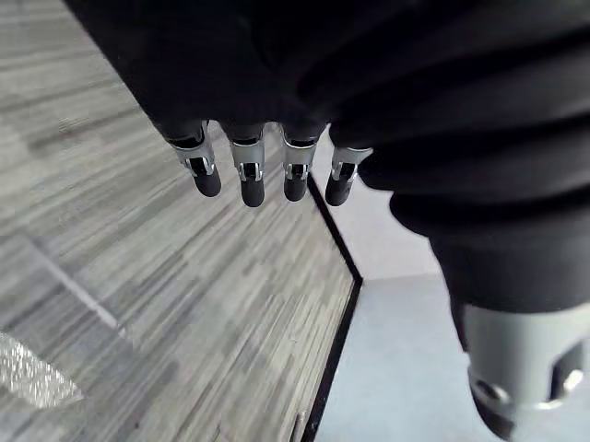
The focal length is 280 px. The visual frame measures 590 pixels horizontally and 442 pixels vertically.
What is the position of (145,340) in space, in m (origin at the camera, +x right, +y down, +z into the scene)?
(-0.338, 0.238, 0.602)

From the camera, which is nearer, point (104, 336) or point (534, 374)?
point (534, 374)

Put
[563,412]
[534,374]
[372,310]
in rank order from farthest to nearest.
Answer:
[372,310] → [563,412] → [534,374]

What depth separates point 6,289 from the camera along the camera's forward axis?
44.3 cm

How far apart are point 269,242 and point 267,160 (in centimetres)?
34.9

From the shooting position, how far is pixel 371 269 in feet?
4.78

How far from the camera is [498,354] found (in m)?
0.13

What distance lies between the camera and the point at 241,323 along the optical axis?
828 millimetres

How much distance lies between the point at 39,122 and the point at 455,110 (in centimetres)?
73.4

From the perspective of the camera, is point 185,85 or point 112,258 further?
point 112,258

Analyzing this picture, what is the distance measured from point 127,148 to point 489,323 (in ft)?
2.51

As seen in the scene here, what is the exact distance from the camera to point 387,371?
1008mm

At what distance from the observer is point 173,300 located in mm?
672

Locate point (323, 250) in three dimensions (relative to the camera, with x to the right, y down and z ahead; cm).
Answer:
(10.0, 10.3, 135.2)

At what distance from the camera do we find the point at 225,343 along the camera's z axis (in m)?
0.77

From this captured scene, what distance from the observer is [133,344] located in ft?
1.91

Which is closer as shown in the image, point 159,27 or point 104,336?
point 159,27

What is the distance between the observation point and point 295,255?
45.22 inches

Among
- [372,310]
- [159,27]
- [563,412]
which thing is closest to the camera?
[159,27]

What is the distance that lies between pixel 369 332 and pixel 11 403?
105.3 centimetres

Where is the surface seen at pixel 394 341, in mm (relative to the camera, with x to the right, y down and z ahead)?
(357, 434, 1088)

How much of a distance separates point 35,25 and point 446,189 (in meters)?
0.86

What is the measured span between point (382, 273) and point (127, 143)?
1.18 m
